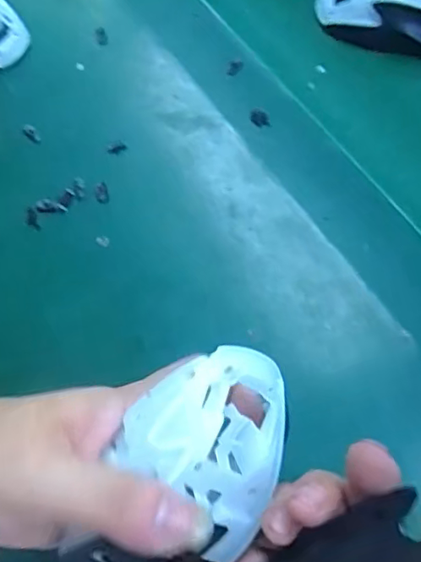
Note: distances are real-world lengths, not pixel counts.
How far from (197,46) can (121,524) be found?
339 mm

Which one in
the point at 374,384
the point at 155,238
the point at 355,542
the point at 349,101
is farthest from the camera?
the point at 349,101

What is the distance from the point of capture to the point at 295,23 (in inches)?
16.48

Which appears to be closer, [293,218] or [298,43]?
[293,218]

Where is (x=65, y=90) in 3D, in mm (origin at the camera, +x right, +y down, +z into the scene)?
(-108, -142, 408)

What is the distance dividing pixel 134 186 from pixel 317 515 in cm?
24.4

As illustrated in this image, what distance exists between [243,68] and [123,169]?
4.64 inches

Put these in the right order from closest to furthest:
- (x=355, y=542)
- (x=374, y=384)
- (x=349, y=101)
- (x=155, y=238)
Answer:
(x=355, y=542)
(x=374, y=384)
(x=155, y=238)
(x=349, y=101)

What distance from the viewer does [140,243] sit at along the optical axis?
35.6 cm

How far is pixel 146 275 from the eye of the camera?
34.6 centimetres

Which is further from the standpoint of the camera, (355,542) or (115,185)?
(115,185)

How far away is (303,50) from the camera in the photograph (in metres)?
0.41

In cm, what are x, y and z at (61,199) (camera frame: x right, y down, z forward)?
(-10.0, -5.5, 37.2)

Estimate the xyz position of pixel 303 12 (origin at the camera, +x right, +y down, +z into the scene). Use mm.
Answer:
(73, -211, 424)

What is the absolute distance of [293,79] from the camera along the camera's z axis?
0.40 m

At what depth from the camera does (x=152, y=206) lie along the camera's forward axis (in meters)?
0.37

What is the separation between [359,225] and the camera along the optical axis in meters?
0.35

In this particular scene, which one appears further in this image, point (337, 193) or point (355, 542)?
point (337, 193)

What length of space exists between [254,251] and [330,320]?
6.3 cm

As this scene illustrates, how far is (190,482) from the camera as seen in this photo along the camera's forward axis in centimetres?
21.3

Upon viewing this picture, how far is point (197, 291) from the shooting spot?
34.1 cm

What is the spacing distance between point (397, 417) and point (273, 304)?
9.3cm

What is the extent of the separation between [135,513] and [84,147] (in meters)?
0.27
